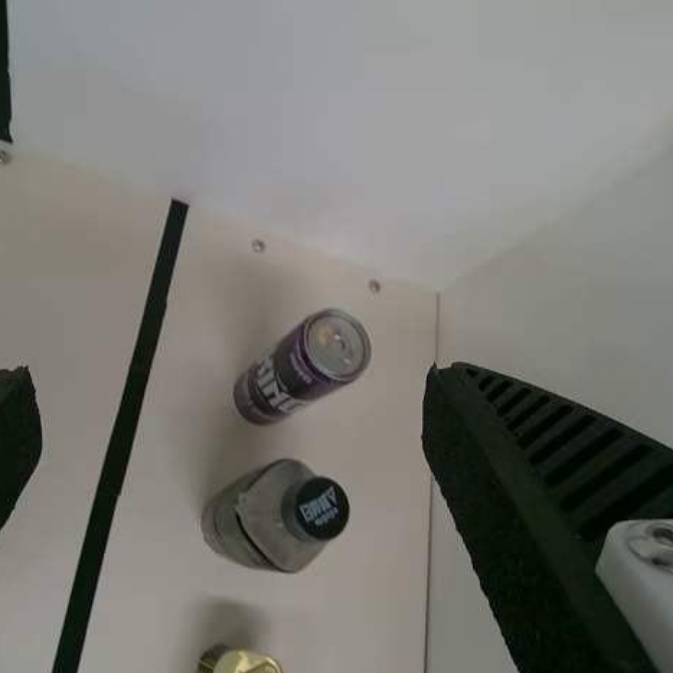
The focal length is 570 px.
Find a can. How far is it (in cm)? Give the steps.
Position in the image: (323, 353)
Edge pixels: (278, 343), (323, 396)
Size in pixels = √((323 - 278)² + (396 - 343)²) = 70 px
Actual size ≈ 5.2 cm
Depth = focal length × actual size / size in pixels = 570 × 5.2 / 70 = 42.3 cm
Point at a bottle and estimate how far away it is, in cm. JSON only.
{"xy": [278, 515], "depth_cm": 36.1}
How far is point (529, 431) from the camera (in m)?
0.089
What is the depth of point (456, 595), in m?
0.504
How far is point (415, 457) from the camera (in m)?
0.580
